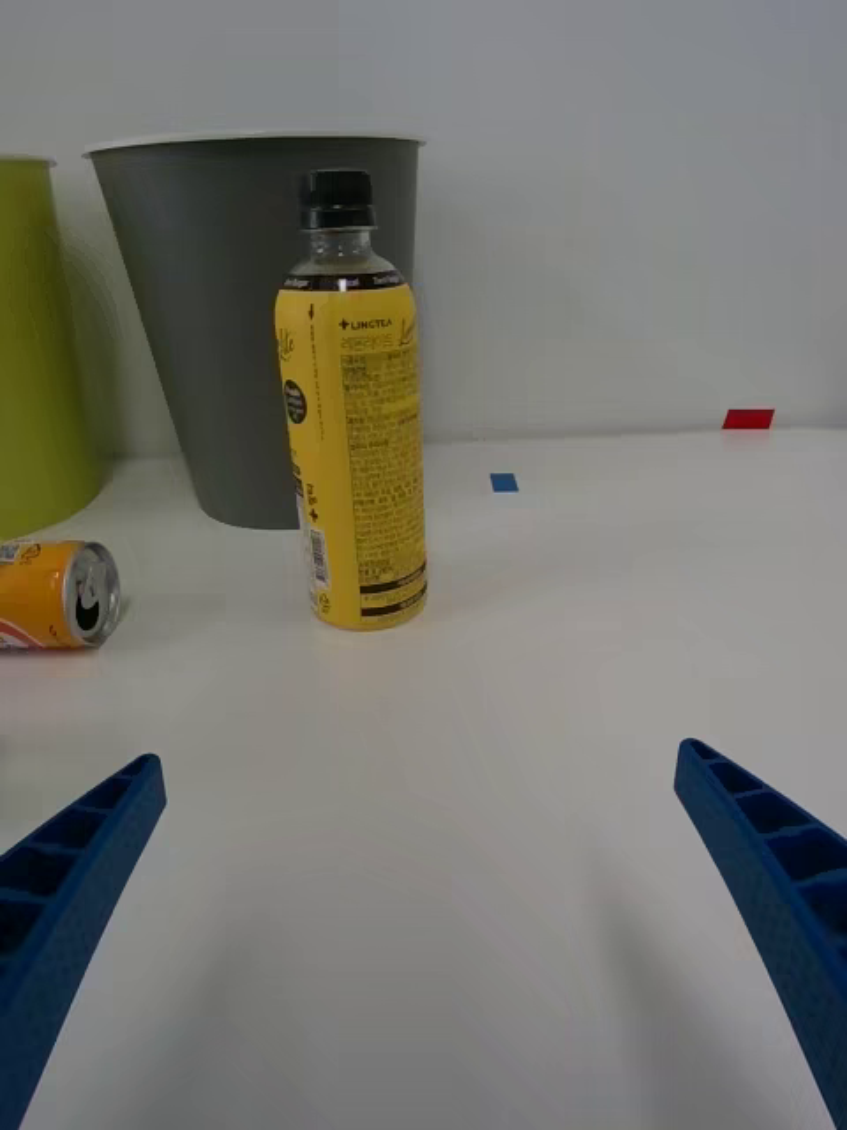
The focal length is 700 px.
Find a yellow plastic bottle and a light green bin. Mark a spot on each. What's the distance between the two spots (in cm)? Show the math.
Yellow plastic bottle: pixel (353, 421), depth ~ 30.2 cm
Light green bin: pixel (41, 346), depth ~ 45.7 cm
Difference in the image plane ~ 23.9 cm
Depth difference = 45.7 - 30.2 = 15.5 cm
Straight-line distance = sqrt(difference in the image plane**2 + depth difference**2) = sqrt(23.9**2 + 15.5**2) = 28.5 cm
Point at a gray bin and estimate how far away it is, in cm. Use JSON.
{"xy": [249, 299], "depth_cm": 38.8}
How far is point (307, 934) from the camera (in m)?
0.209
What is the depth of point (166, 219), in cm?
36.9
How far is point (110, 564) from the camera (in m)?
0.361
